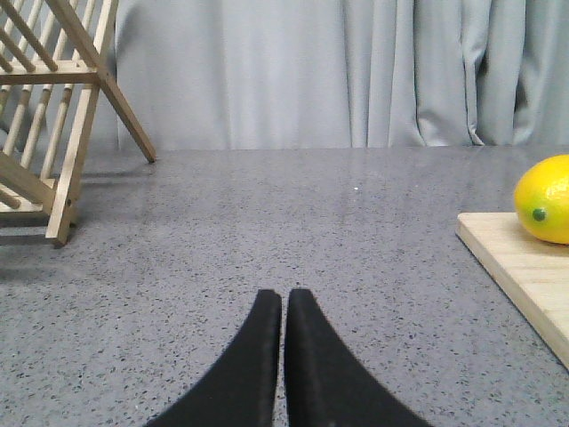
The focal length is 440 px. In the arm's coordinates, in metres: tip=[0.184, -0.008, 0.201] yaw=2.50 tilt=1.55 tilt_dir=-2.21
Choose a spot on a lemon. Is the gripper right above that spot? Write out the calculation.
Lemon: at (545, 199)
Going straight down, the gripper lands: below the image
Gap right in the image ≈ 0.179 m
Gap up in the image ≈ 0.183 m
Image right, in the arm's axes = (cos(yaw), sin(yaw)) = (cos(2.50), sin(2.50)) = (-0.801, 0.598)
Image up, in the arm's axes = (-sin(yaw), cos(yaw)) = (-0.598, -0.801)
Move = gap right × image right + gap up × image up = 0.179 × (-0.801, 0.598) + 0.183 × (-0.598, -0.801) = (-0.253, -0.040) m
Target = tip + move = (0.184, -0.008) + (-0.253, -0.040) = (-0.069, -0.048) m
Distance to move = √((-0.253)² + (-0.040)²) = 0.256 m
Lined up (within 0.02 m)? 0.256 ≥ 0.02, so no
